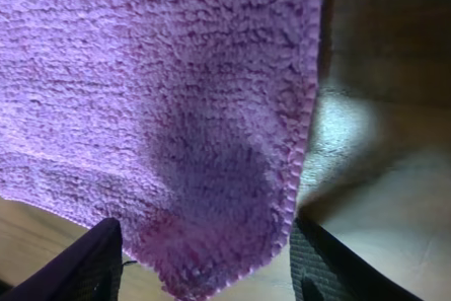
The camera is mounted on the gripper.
wrist camera vertical offset from the gripper axis to the pinched purple cloth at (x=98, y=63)
Use cm. Answer: Estimate: 4.8cm up.
What's the z-distance of the pinched purple cloth from the camera? Use cm. Answer: It's about 9.0cm away.
What's the left-right separation from the fingertips to the pinched purple cloth? Use cm. Answer: About 2.8cm left.
